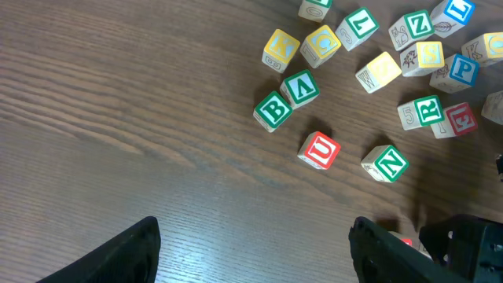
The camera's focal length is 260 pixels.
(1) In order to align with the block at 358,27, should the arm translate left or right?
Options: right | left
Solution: right
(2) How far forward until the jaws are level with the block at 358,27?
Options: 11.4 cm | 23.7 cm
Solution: 23.7 cm
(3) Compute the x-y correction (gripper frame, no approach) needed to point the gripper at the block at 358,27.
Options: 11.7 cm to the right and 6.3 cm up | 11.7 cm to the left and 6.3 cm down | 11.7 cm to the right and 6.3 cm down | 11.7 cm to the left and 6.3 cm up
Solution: 11.7 cm to the right and 6.3 cm up
